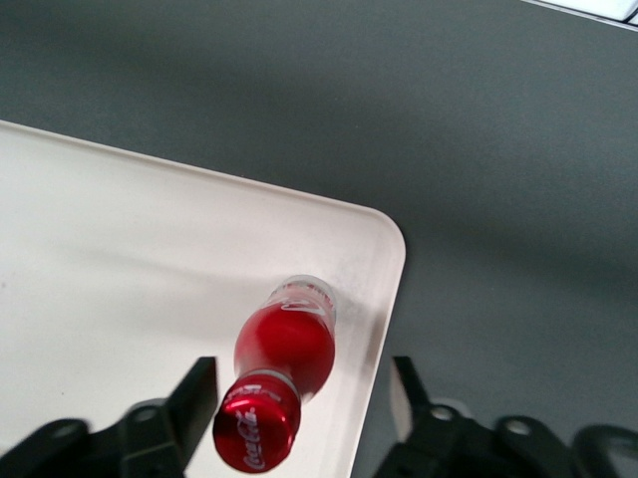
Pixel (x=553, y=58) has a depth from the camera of 30 cm.
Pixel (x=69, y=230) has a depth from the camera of 31 cm.
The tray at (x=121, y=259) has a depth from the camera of 31 cm.
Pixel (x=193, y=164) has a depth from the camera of 30 cm.
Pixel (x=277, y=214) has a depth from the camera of 30 cm.
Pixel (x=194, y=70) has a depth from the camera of 30 cm.
